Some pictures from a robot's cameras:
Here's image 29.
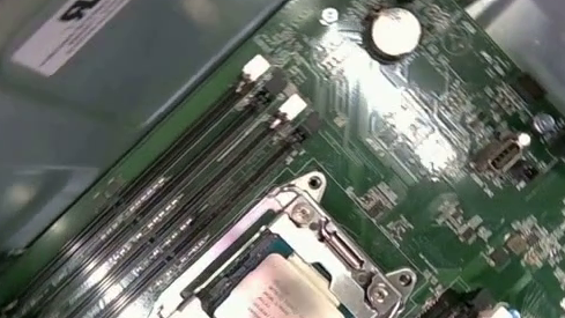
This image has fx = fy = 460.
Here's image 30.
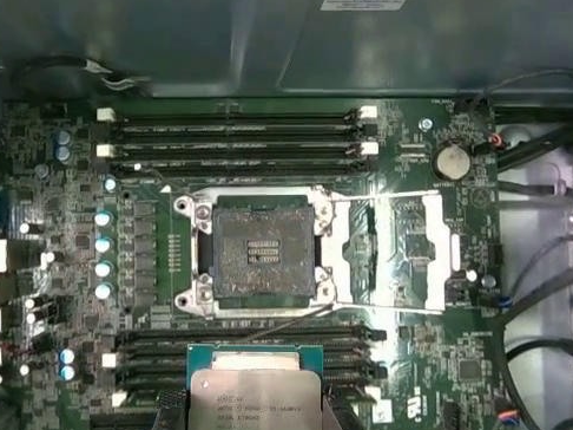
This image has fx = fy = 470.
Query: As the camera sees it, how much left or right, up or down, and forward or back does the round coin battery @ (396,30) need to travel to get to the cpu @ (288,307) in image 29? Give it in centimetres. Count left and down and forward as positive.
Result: [4.4, 11.2, -0.1]
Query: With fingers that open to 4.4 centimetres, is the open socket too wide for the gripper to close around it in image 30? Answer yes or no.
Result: Yes.
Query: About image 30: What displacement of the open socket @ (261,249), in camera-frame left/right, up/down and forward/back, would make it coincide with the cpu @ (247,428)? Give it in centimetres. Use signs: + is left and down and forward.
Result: [1.3, 5.1, -12.1]
